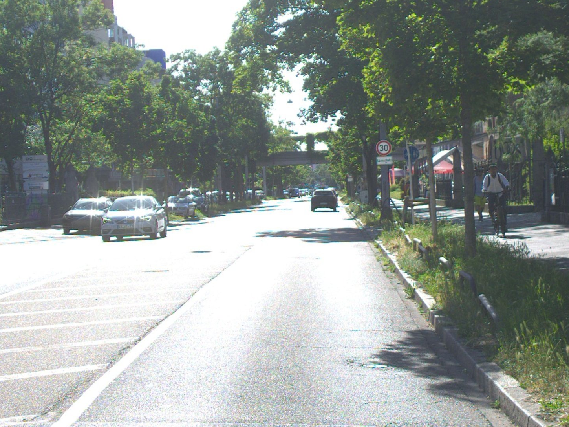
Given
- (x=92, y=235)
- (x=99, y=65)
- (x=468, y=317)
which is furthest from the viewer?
(x=99, y=65)

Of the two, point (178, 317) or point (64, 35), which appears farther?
point (64, 35)

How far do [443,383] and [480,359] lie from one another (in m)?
0.76

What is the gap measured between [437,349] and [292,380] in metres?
2.54

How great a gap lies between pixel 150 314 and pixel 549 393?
25.7 ft

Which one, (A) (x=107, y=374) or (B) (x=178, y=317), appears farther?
(B) (x=178, y=317)

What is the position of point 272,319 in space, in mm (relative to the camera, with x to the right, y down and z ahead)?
(-145, 1239, 15795)

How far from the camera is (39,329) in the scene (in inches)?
587

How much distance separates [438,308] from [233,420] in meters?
7.57

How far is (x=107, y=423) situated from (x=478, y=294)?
21.7 feet

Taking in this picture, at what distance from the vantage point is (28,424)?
29.4 feet

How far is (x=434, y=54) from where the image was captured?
20.6 metres

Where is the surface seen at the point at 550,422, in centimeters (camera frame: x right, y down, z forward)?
(169, 132, 857)

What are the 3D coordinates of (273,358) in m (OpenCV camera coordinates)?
(-0.10, 1.32, 12.34)

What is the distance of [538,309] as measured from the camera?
13466 mm

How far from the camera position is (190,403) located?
9.82 metres

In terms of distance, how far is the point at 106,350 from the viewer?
12.8 meters

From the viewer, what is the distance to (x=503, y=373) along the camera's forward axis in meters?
10.7

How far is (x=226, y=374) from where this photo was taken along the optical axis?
37.0 ft

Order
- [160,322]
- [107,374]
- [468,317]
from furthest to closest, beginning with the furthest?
[160,322] > [468,317] > [107,374]

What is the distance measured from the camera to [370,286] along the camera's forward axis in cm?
2048

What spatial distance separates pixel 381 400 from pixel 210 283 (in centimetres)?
1161

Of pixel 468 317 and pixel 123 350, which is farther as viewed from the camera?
pixel 468 317
